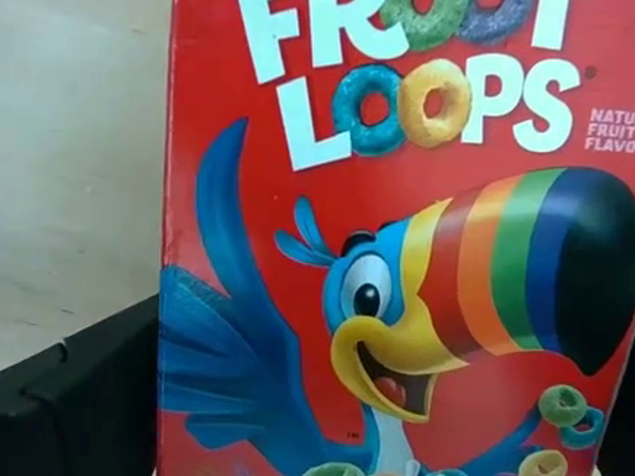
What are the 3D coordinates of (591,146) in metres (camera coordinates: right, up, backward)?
(0.038, 0.013, -0.064)

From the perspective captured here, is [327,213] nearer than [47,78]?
Yes

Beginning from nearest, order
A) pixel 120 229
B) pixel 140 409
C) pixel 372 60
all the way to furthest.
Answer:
pixel 372 60 → pixel 140 409 → pixel 120 229

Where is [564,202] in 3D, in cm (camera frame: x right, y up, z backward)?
(3.5, 0.5, -6.6)

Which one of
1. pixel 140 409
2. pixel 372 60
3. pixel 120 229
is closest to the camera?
pixel 372 60

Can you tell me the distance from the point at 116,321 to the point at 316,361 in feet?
0.122

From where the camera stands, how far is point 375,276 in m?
0.068

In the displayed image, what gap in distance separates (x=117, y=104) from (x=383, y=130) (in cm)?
6.2

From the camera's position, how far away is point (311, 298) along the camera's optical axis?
0.068 metres

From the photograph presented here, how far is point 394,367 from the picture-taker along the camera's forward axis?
0.072m

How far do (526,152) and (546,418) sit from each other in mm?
43

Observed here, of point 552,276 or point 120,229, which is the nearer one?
point 552,276

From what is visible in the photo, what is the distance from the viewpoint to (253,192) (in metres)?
0.063

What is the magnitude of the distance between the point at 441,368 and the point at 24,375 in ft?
0.193

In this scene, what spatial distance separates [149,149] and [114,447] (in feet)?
0.188

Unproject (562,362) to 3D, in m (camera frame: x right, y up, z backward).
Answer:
(0.038, -0.019, -0.073)

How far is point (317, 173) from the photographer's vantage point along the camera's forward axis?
63 millimetres

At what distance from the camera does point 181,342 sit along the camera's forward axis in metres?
0.069

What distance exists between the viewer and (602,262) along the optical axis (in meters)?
0.069

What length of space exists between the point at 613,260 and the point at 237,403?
6.0 cm

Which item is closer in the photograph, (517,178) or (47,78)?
(517,178)

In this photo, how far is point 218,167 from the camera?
62 mm

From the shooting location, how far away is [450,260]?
0.222 feet
